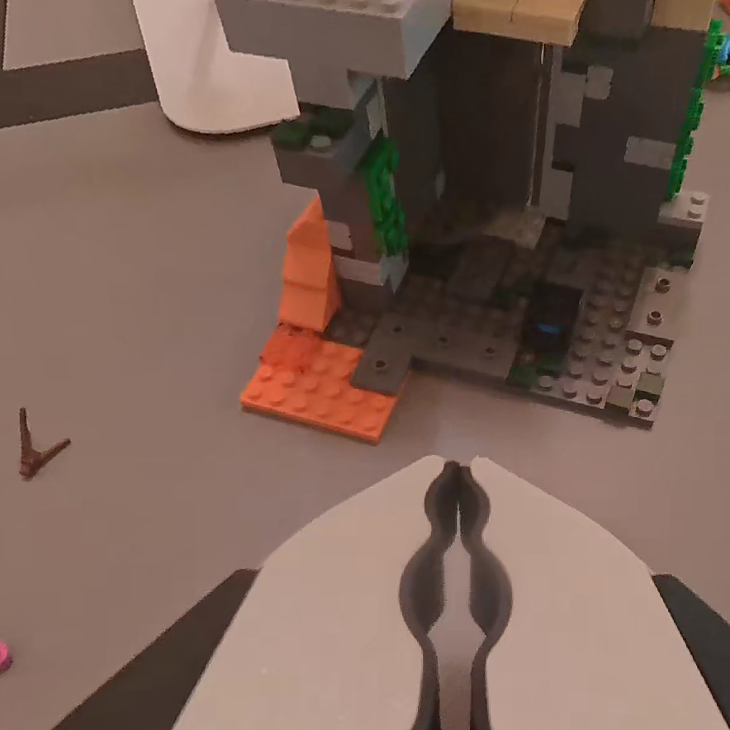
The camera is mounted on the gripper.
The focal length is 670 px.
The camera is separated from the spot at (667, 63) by 21 cm.
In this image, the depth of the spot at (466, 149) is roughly 26 cm.
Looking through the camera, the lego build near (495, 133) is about 25 cm away.
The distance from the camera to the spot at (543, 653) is 7 cm.
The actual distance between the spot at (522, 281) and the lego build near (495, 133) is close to 5 cm.
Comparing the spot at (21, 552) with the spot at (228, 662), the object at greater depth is the spot at (21, 552).
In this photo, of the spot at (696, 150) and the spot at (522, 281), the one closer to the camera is the spot at (522, 281).
